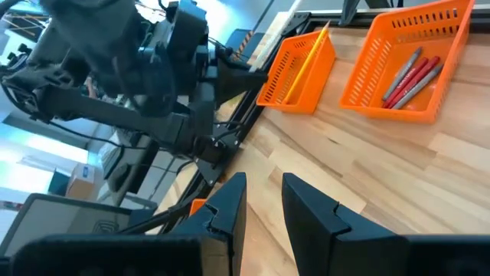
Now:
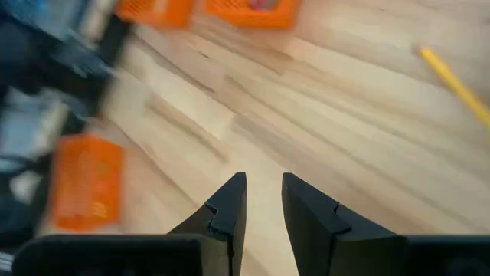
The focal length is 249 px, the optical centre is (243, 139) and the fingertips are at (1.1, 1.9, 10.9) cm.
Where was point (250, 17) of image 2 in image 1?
[392, 114]
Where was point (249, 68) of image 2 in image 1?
[384, 159]
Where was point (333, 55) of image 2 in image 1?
out of view
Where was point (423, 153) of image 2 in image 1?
out of view
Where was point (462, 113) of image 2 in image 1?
out of view
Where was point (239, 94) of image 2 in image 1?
[372, 183]
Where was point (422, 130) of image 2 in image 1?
out of view
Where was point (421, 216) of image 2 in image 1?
out of view
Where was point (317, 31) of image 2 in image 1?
[468, 129]
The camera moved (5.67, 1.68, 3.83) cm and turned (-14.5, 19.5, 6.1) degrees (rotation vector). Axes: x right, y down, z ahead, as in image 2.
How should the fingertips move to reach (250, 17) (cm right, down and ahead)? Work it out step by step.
Match in image 1: (392, 114)
Lens distortion: small
Corrected for the turn = (392, 114) rotated by (14.5, -19.5, -6.1) degrees = (292, 44)
Parallax in x = 292 - 250 = 42 px
Pixels from centre = 292 - 243 = 49 px
Depth = (focal length · move right - pixels from centre · move ahead) / parallax = (249 · 5.67 - 49 · 3.83) / 42 = (1411.83 - 187.67) / 42 = 1224.16 / 42 = 29.1 cm
Right of the camera = (x - centre x) · depth / focal length = (250 - 243) · 29.1 / 249 = 0.8 cm
Down from the camera = (y - centre y) · depth / focal length = (17 - 139) · 29.1 / 249 = -14.3 cm
From the fingertips = (right, down, depth) - fingertips = (0.8, -14.3, 29.1) - (1.1, 1.9, 10.9) = (-0.3, -16.2, 18.2) cm
Is that point where the fingertips would close? no
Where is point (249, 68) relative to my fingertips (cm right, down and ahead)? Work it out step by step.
Match in image 1: (384, 159)
Lens distortion: small
Corrected for the turn = (384, 159) rotated by (14.5, -19.5, -6.1) degrees = (286, 87)
Parallax in x = 286 - 249 = 37 px
Pixels from centre = 286 - 243 = 43 px
Depth = (focal length · move right - pixels from centre · move ahead) / parallax = (249 · 5.67 - 43 · 3.83) / 37 = (1411.83 - 164.69) / 37 = 1247.14 / 37 = 33.7 cm
Right of the camera = (x - centre x) · depth / focal length = (249 - 243) · 33.7 / 249 = 0.8 cm
Down from the camera = (y - centre y) · depth / focal length = (68 - 139) · 33.7 / 249 = -9.6 cm
From the fingertips = (right, down, depth) - fingertips = (0.8, -9.6, 33.7) - (1.1, 1.9, 10.9) = (-0.3, -11.5, 22.8) cm
Is that point where the fingertips would close? no
